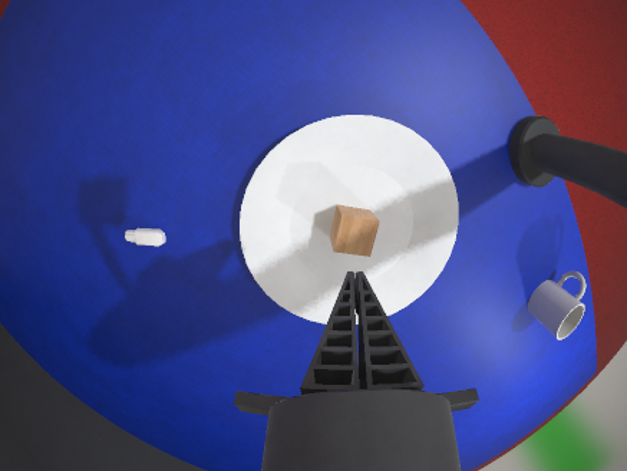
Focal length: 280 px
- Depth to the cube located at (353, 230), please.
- 9.7 inches
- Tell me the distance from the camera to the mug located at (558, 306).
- 11.5 inches
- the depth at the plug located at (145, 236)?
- 10.5 inches
